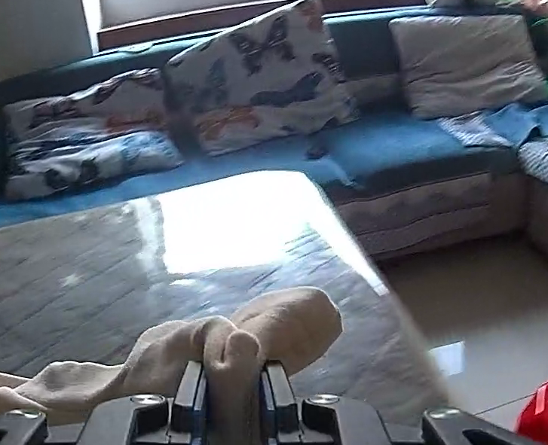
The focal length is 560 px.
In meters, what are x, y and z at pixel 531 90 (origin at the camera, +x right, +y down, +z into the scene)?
(0.998, -0.511, 1.963)

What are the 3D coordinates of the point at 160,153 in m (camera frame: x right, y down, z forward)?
(-0.377, -0.232, 1.827)

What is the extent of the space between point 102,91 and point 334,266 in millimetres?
1709

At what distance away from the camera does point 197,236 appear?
556 millimetres

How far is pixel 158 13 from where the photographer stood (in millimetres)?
2653

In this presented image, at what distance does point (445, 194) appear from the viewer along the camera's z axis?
5.435 feet

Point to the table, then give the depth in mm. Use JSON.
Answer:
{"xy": [51, 291], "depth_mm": 488}

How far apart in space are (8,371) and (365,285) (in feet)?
0.935

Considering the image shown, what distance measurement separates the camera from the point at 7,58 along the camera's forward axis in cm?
204.0

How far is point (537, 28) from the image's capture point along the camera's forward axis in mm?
2164

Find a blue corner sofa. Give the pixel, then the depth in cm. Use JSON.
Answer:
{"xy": [420, 155], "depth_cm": 167.0}

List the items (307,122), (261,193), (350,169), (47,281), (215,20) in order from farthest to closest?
(215,20) → (307,122) → (350,169) → (261,193) → (47,281)

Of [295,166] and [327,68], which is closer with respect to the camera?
[295,166]

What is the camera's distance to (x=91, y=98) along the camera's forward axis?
1.938m

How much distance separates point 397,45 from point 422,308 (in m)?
1.118

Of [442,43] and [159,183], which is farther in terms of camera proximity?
[442,43]

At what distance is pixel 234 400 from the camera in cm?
11.9

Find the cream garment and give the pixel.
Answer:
(277, 321)

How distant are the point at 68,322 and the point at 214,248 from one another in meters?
0.157

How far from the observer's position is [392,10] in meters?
2.300
